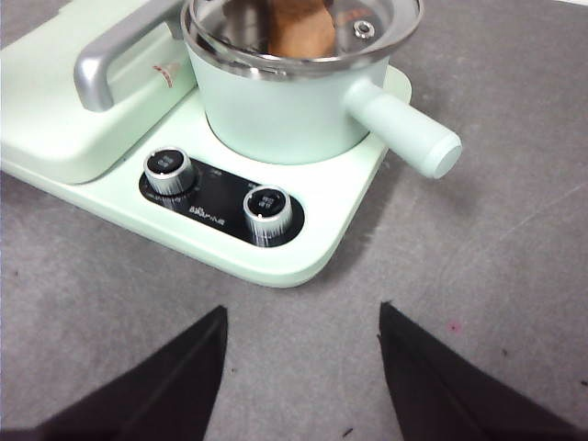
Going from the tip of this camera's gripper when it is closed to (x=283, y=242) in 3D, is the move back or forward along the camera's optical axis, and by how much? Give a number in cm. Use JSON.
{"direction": "forward", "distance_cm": 16.2}

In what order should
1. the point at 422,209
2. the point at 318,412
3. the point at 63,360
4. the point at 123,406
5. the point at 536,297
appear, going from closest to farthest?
1. the point at 123,406
2. the point at 318,412
3. the point at 63,360
4. the point at 536,297
5. the point at 422,209

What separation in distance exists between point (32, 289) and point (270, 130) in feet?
0.742

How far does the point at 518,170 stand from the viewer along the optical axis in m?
0.394

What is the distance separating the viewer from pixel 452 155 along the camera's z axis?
10.11 inches

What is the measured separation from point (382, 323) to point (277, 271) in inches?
6.37

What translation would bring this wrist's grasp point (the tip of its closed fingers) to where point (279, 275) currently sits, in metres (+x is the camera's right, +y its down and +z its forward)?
(-0.015, 0.008, 0.152)

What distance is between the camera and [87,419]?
0.069m

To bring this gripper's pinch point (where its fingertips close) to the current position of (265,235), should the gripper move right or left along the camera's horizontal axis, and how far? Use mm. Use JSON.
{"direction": "left", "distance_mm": 25}

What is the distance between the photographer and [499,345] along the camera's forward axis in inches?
11.71

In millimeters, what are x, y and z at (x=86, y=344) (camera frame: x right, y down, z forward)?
(-156, 91, 302)

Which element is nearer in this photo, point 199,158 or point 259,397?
point 259,397

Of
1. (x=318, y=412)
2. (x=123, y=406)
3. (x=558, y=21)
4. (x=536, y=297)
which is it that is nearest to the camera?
(x=123, y=406)

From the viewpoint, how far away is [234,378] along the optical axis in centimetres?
28.7

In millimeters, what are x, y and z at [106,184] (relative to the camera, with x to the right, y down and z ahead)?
(-149, -27, 319)

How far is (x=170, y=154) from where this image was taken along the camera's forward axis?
30.9 centimetres

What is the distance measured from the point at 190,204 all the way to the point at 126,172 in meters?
0.064

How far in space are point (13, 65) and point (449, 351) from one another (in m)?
0.420

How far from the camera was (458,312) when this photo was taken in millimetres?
312

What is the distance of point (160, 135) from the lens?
34.9 centimetres

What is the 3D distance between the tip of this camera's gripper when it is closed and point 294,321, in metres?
0.193

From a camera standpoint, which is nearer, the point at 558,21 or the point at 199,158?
the point at 199,158

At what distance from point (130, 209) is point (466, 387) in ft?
0.917

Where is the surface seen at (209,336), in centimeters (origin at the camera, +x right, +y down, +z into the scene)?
(-2.3, 2.9, 10.1)

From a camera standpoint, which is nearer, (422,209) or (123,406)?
(123,406)

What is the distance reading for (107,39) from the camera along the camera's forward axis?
0.310m
